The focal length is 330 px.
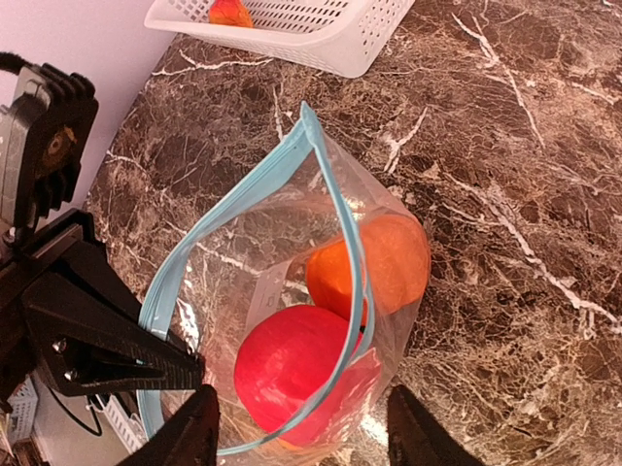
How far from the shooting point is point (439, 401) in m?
0.213

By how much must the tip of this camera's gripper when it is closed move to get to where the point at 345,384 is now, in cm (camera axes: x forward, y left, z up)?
(5.1, -2.0, -1.9)

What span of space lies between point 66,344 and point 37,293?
1.06 inches

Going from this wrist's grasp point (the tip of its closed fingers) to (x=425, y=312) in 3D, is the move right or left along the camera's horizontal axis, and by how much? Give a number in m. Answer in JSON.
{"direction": "right", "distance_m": 0.092}

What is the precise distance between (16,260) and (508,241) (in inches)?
11.66

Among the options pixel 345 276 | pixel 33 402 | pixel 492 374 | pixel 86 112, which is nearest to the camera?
pixel 86 112

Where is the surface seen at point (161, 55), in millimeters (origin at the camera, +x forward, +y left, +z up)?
(515, 258, 327)

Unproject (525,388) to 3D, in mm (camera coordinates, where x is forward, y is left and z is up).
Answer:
(185, -161, -112)

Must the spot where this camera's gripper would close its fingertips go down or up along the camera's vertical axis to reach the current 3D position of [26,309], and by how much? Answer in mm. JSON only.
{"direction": "up", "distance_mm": 23}

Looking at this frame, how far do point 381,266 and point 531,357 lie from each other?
140mm

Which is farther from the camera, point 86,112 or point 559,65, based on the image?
point 559,65

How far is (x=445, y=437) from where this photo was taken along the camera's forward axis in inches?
2.42

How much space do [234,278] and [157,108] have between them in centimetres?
31.8

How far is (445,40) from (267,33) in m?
0.173

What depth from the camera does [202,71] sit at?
42.5 cm

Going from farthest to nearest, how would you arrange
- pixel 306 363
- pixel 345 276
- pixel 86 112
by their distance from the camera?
pixel 345 276 > pixel 306 363 > pixel 86 112

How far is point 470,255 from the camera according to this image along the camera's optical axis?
0.739 feet

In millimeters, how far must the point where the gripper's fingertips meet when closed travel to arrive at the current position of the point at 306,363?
48

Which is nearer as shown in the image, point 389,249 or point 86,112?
point 86,112

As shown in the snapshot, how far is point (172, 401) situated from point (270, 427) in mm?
244

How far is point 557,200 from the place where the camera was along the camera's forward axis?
0.199 meters

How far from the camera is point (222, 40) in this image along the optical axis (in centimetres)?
36.2

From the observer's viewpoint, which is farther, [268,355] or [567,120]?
[567,120]

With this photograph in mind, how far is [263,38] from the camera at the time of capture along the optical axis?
8.83 inches

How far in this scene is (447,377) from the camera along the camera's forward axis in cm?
21.5

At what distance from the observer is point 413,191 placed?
0.841 ft

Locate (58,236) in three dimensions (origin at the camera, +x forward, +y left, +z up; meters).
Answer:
(0.133, 0.119, -0.001)
